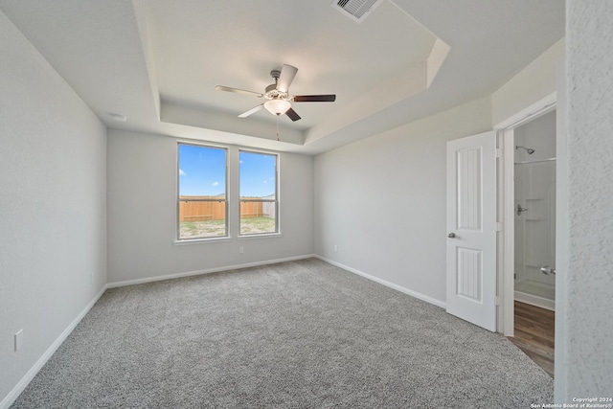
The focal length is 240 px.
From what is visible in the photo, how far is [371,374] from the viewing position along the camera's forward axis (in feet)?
6.05

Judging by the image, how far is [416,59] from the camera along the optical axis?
2.41 m

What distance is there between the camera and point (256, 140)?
171 inches

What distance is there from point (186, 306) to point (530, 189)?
195 inches

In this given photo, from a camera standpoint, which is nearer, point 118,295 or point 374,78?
point 374,78

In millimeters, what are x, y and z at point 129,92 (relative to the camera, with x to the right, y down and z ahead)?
(-1861, -1180, 2518)

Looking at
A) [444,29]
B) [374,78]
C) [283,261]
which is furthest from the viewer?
[283,261]

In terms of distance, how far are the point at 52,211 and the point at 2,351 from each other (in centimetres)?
111

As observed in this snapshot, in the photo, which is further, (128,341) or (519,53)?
(128,341)

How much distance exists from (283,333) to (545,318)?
117 inches

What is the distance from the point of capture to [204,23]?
195 cm

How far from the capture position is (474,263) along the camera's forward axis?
261 centimetres

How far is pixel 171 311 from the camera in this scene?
2.87 meters

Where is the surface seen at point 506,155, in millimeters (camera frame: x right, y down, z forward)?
(2044, -500, 2447)

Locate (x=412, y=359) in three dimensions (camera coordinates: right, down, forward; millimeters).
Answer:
(888, 1302, 2006)

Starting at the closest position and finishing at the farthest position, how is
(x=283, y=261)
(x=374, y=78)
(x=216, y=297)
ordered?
(x=374, y=78) → (x=216, y=297) → (x=283, y=261)

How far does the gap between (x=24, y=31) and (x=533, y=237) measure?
568cm

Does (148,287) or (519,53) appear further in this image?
(148,287)

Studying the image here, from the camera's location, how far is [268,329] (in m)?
2.50

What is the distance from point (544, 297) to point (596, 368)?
373 centimetres

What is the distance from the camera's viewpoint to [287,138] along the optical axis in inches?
180

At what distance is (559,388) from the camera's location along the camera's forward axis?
3.68ft

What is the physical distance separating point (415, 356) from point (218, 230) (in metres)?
3.80
